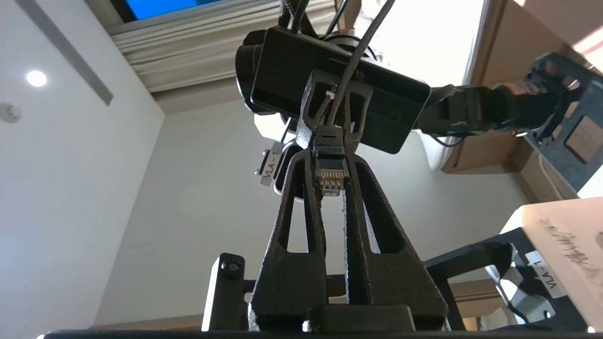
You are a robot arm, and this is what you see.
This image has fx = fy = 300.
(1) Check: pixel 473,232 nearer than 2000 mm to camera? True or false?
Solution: true
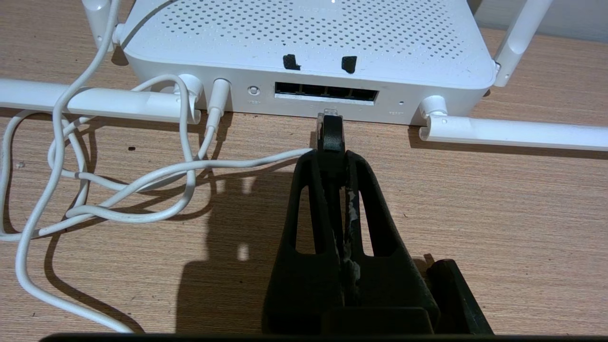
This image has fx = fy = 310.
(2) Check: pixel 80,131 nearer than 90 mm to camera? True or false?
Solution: false
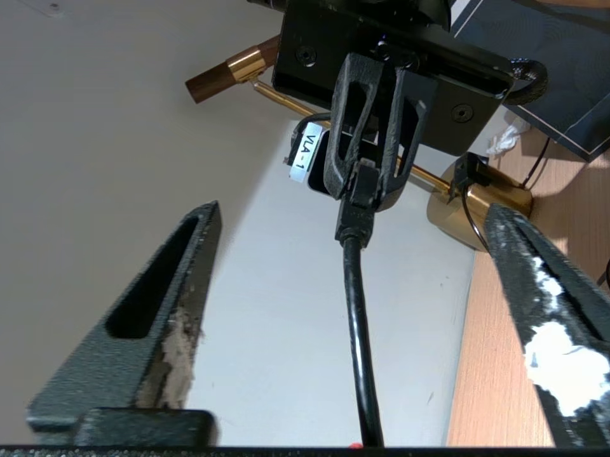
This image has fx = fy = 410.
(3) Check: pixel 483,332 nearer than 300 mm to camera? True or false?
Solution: false
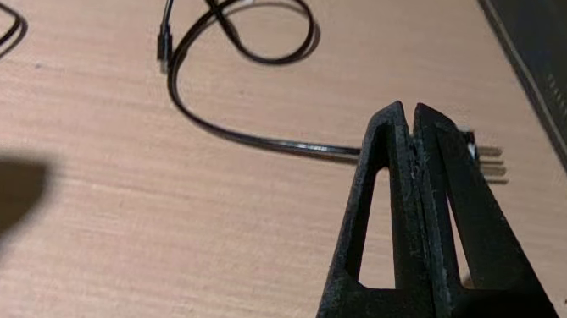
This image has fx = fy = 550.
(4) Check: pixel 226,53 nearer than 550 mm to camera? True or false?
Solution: true
